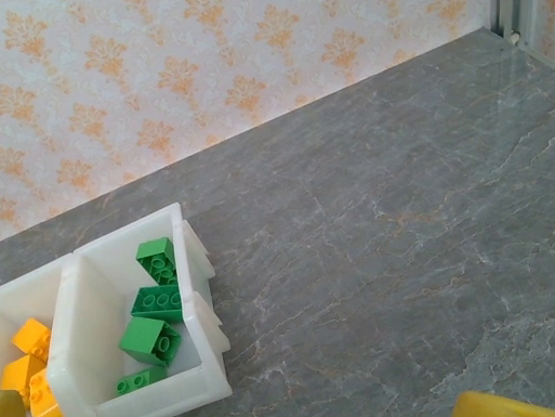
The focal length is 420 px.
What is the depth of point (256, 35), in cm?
54.0
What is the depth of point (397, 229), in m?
0.38
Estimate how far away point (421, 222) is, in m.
0.38
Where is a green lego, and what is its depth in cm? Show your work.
Position in the image: (150, 375)
Edges: (117, 388), (166, 369)
Size in the image = sqrt((166 - 117)^2 + (388 - 369)^2) = 53 px
Real size: about 4.3 cm
Depth = focal length * real size / size in the image = 420 * 4.3 / 53 = 34.1 cm
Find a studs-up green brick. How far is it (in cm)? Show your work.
Position in the image: (150, 340)
Edges: (127, 329), (175, 353)
Size in the image = sqrt((175 - 127)^2 + (353 - 329)^2) = 54 px
Real size: about 4.9 cm
Depth = focal length * real size / size in the image = 420 * 4.9 / 54 = 38.1 cm
